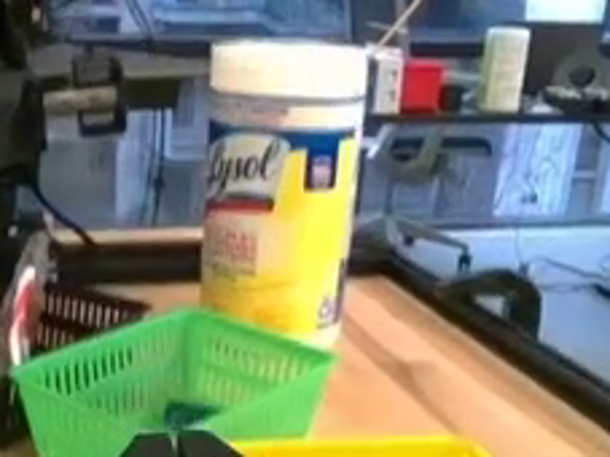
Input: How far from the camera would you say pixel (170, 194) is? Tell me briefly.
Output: The estimated depth of pixel (170, 194) from the camera is 3.36 metres.
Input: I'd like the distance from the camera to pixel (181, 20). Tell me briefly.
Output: The camera sees pixel (181, 20) at a depth of 3.65 metres.
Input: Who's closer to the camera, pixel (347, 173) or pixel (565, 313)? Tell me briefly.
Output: Of pixel (347, 173) and pixel (565, 313), nearest the camera position is pixel (347, 173).
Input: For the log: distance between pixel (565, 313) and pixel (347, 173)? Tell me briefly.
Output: Pixel (347, 173) lies at a distance from pixel (565, 313) of about 3.22 metres.
